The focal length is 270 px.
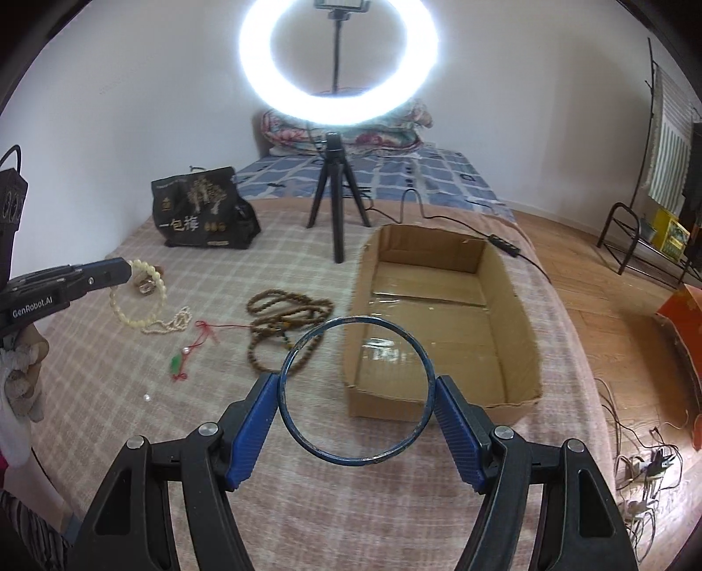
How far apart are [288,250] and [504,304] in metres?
0.340

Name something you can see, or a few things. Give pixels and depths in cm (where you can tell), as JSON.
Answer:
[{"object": "brown bead necklace", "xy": [281, 312]}, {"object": "thin blue bangle", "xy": [410, 434]}, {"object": "open cardboard box", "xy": [522, 325], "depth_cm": 23.6}, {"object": "red-cord green pendant", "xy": [178, 363]}, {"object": "loose pearl", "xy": [146, 398], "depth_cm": 22.7}, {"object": "pearl strand", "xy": [173, 323]}]

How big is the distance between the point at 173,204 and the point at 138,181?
0.298 meters

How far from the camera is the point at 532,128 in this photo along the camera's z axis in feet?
3.608

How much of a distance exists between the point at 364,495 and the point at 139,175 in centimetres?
85.9

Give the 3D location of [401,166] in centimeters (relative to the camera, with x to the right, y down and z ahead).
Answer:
(18.6, -52.9, 92.6)

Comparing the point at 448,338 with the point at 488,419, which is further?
the point at 448,338

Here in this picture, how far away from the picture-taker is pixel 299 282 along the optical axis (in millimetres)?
375

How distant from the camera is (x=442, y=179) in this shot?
83.1cm

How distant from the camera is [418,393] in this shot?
0.793ft

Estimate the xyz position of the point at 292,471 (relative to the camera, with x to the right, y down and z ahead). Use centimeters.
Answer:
(-5.1, 14.0, 19.3)

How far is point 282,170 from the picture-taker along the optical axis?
90.0cm

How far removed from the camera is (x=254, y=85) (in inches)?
10.53

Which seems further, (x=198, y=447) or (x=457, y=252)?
(x=457, y=252)

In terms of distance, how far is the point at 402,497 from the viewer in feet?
0.578

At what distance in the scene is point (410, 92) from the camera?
27.8 cm

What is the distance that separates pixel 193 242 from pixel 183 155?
0.480 meters

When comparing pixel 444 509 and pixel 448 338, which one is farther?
pixel 448 338
